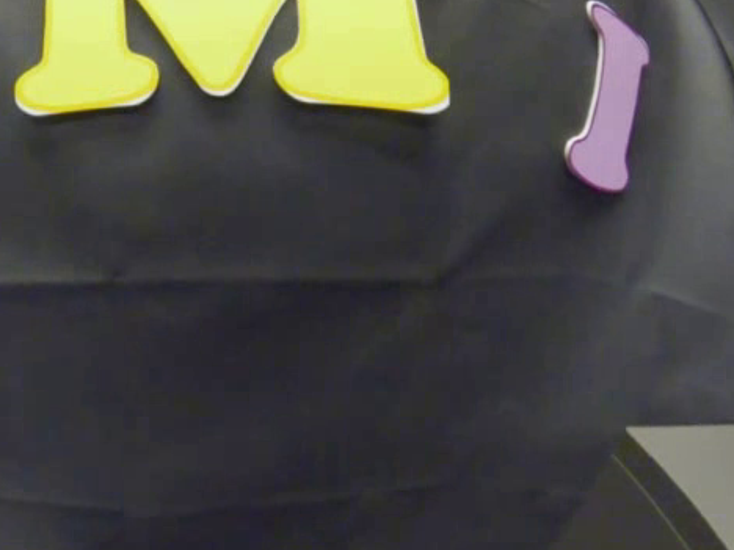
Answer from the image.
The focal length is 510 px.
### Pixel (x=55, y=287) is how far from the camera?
Roughly 38.7 centimeters

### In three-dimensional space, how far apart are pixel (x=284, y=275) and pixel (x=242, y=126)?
Roughly 15.5 centimeters

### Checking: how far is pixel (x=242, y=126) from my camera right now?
Roughly 39.6 centimeters

